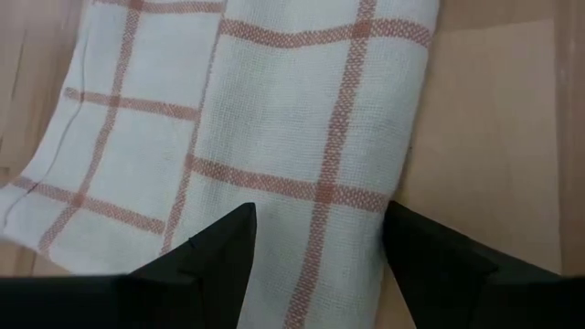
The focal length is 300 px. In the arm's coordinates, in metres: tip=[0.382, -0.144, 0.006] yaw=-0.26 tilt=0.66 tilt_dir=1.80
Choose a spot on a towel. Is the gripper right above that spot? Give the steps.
Towel: pixel (239, 100)
Spot straight below the gripper: (322, 219)
Gap right in the picture: about -0.033 m
Gap up in the picture: about 0.049 m
Picture right, in the arm's axes = (cos(yaw), sin(yaw)) = (cos(-0.26), sin(-0.26)) = (0.966, -0.257)
Picture up, in the arm's axes = (-sin(yaw), cos(yaw)) = (0.257, 0.966)
Move = gap right * picture right + gap up * picture up = -0.033 * (0.966, -0.257) + 0.049 * (0.257, 0.966) = (-0.019, 0.056) m
New position = tip + move = (0.382, -0.144) + (-0.019, 0.056) = (0.363, -0.088) m
Distance to move = sqrt((-0.019)^2 + 0.056^2) = 0.059 m
Lined up (within 0.02 m)? 0.059 >= 0.02, so no
